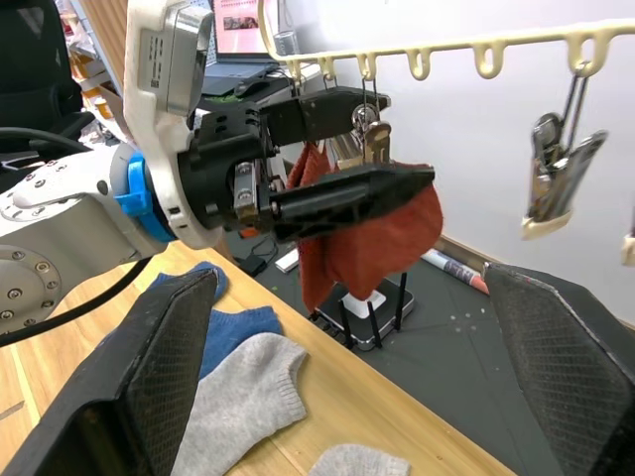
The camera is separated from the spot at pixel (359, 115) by 21.1 cm.
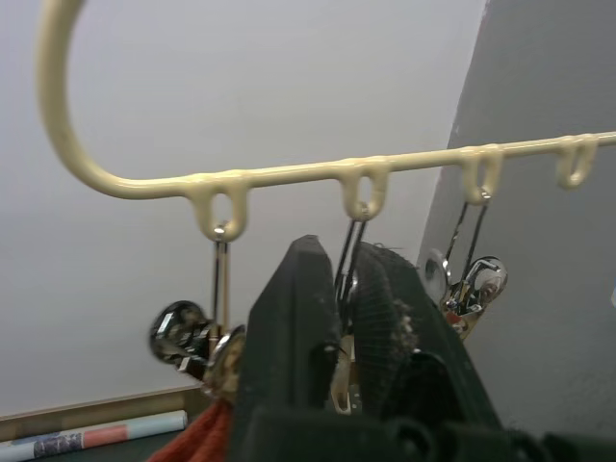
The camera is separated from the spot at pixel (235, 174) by 9.5 cm.
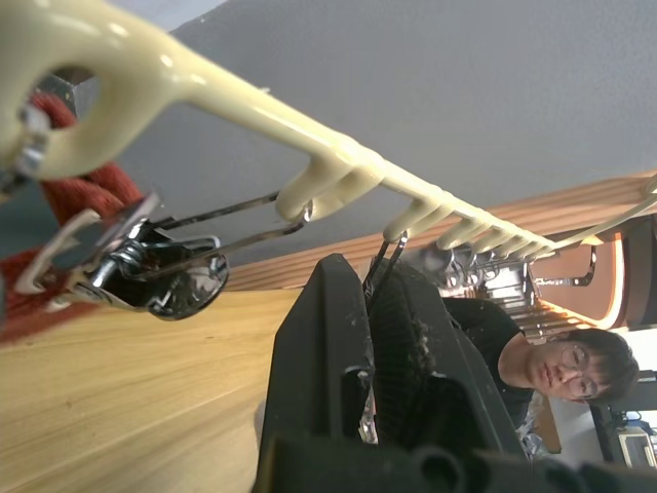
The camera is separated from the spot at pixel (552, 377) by 90.9 cm.
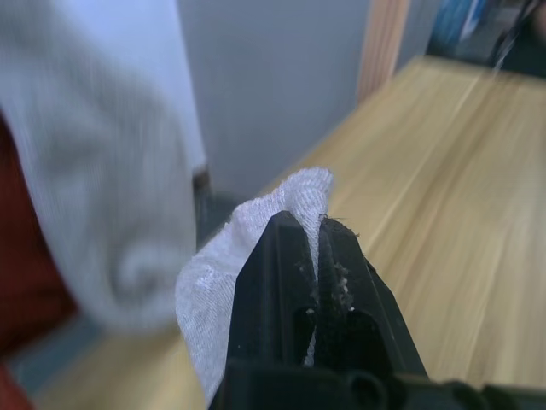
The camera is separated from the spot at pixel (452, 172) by 28.8 cm.
